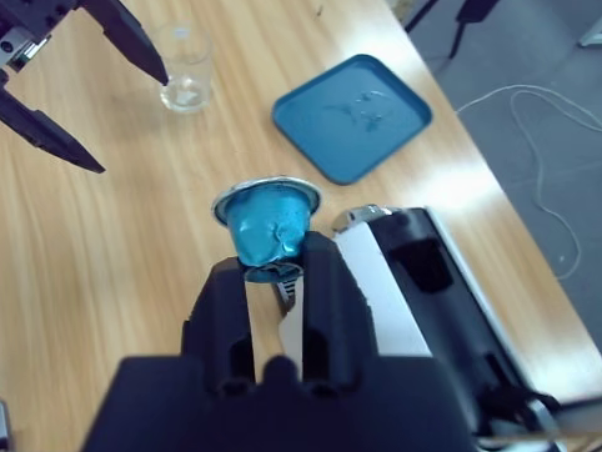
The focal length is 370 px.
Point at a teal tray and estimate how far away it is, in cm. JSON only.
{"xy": [354, 116], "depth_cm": 57.1}
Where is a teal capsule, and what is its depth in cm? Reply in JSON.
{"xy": [267, 220], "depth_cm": 11.5}
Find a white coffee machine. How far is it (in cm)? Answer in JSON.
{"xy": [430, 282], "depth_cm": 23.2}
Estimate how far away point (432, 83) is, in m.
0.644
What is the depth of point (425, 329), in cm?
22.1
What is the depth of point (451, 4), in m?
2.105
